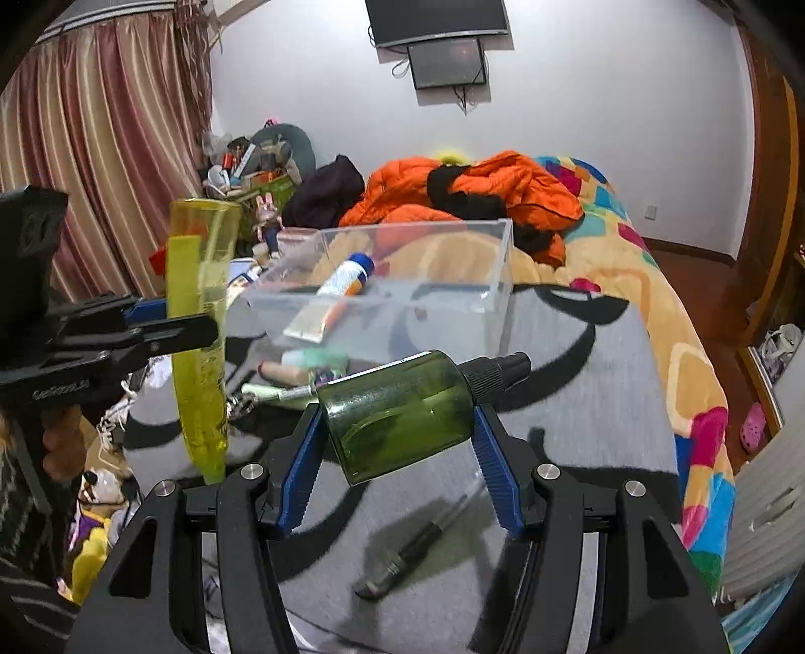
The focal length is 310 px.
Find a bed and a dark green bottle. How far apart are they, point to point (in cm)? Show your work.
Bed: pixel (579, 383), depth ≈ 21.9 cm
Dark green bottle: pixel (398, 413), depth ≈ 10.1 cm
Offset across the image ≈ 14.8 cm
Depth offset = 21.9 - 10.1 = 11.8 cm
Straight-line distance = √(offset across the image² + depth offset²) = √(14.8² + 11.8²) = 18.9 cm
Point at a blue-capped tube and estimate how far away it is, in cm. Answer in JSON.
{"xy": [342, 282], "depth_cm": 35.7}
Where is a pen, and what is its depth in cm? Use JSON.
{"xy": [418, 544], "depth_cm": 15.5}
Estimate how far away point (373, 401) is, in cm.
10.1
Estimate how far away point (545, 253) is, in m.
0.62
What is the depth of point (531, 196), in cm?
71.9
